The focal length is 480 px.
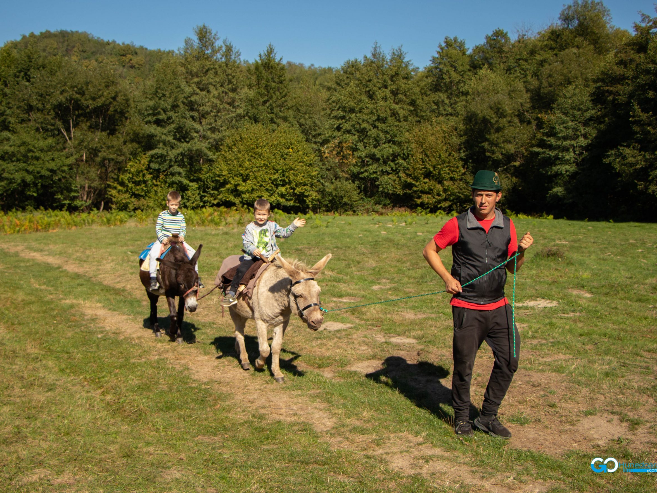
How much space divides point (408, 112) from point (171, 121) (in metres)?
26.7

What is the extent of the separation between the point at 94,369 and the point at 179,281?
214 cm

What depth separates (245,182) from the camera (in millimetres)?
50633

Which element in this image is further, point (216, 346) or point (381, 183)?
point (381, 183)

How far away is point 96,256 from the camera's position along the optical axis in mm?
20166

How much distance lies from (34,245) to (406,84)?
148 ft

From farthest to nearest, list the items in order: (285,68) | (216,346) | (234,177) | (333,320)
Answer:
(285,68)
(234,177)
(333,320)
(216,346)

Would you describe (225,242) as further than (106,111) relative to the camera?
No

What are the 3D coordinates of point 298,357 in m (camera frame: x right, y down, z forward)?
(-0.56, 2.10, 9.11)

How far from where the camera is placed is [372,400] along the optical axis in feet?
22.8

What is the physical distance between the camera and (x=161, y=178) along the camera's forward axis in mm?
53956

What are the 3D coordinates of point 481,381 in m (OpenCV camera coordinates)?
(2.39, 2.12, 7.55)

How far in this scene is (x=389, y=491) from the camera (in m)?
4.70

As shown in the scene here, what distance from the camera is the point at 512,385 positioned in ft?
24.1

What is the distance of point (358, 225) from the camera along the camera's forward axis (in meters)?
29.1

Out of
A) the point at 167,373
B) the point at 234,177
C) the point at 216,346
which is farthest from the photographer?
the point at 234,177

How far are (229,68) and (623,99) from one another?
4164 cm

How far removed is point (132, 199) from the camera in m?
53.1

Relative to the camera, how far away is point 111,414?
6.49m

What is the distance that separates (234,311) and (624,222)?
32.4 m

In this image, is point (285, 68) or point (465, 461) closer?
point (465, 461)

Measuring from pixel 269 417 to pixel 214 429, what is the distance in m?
0.74

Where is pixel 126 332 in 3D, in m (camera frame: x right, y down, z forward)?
(-4.54, 1.92, 10.84)
